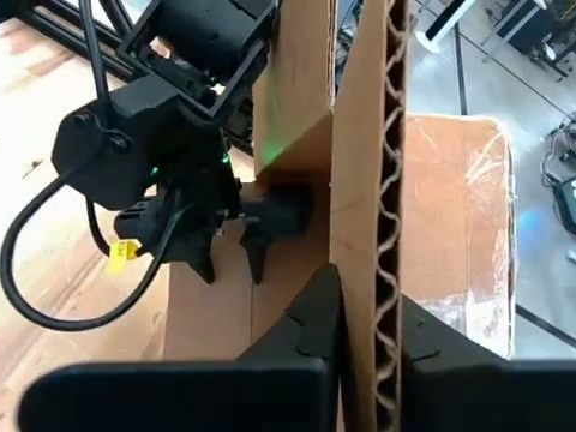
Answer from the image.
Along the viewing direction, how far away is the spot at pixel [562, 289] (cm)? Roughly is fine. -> I'd say 241 cm.
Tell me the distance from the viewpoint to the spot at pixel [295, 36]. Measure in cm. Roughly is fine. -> It's 22 cm away.
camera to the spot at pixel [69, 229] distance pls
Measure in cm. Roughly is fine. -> Around 47 cm.
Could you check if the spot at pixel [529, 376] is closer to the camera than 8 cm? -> yes
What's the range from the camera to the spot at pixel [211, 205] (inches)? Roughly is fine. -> Around 13 in.
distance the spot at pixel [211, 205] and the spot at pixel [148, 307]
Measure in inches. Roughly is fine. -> Close to 8 in.
